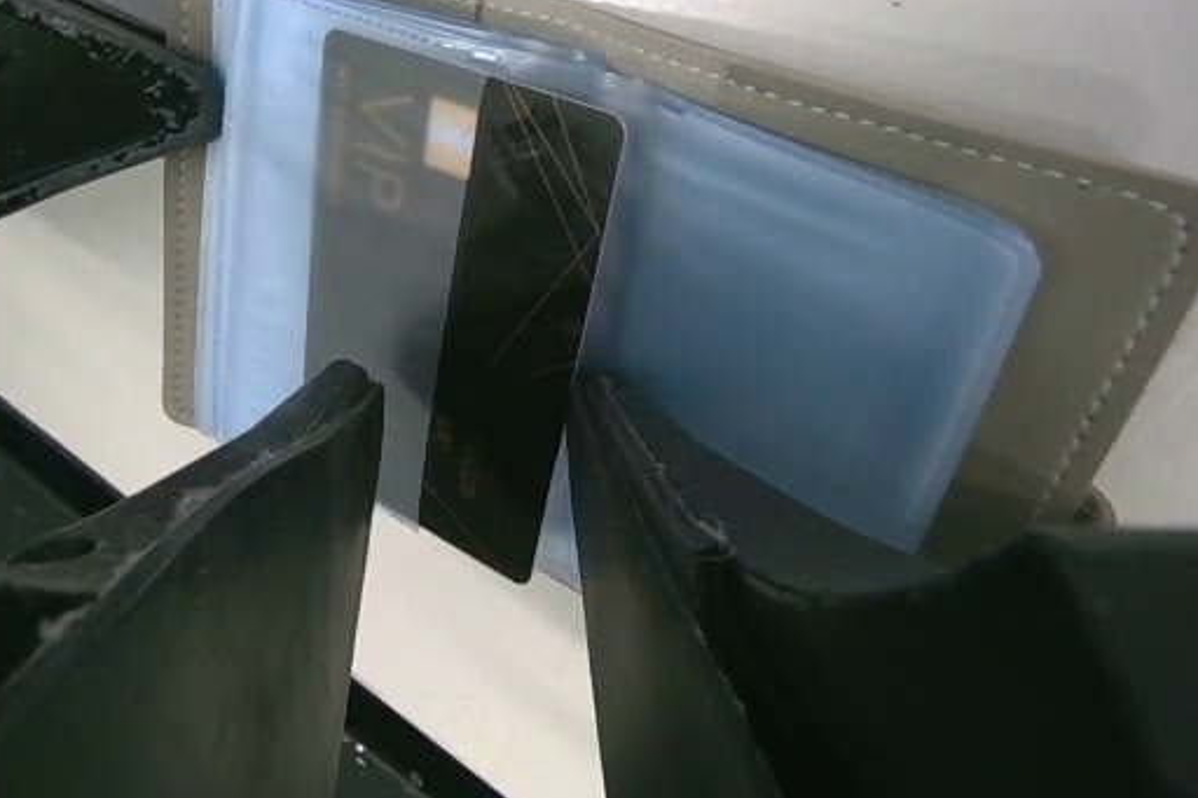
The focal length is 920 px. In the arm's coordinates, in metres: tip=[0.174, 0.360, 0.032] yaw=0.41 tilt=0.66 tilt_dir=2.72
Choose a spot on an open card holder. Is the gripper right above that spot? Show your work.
Open card holder: at (1138, 274)
Where the gripper would land: (486, 368)
Error right in the image ≈ 0.087 m
Error up in the image ≈ 0.030 m
Image right, in the arm's axes = (cos(yaw), sin(yaw)) = (cos(0.41), sin(0.41)) = (0.917, 0.399)
Image up, in the arm's axes = (-sin(yaw), cos(yaw)) = (-0.399, 0.917)
Move = error right · image right + error up · image up = 0.087 · (0.917, 0.399) + 0.030 · (-0.399, 0.917) = (0.068, 0.062) m
Goal = tip + move = (0.174, 0.360) + (0.068, 0.062) = (0.242, 0.422) m
Distance to move = √(0.068² + 0.062²) = 0.092 m
Lined up (within 0.02 m)? 0.092 ≥ 0.02, so no
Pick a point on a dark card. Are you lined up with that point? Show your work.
Dark card: at (529, 251)
Where the gripper would land: (486, 368)
Error right in the image ≈ 0.007 m
Error up in the image ≈ 0.022 m
Image right, in the arm's axes = (cos(yaw), sin(yaw)) = (cos(0.41), sin(0.41)) = (0.917, 0.399)
Image up, in the arm's axes = (-sin(yaw), cos(yaw)) = (-0.399, 0.917)
Move = error right · image right + error up · image up = 0.007 · (0.917, 0.399) + 0.022 · (-0.399, 0.917) = (-0.002, 0.023) m
Goal = tip + move = (0.174, 0.360) + (-0.002, 0.023) = (0.172, 0.383) m
Distance to move = √((-0.002)² + 0.023²) = 0.023 m
Lined up (within 0.02 m)? 0.023 ≥ 0.02, so no
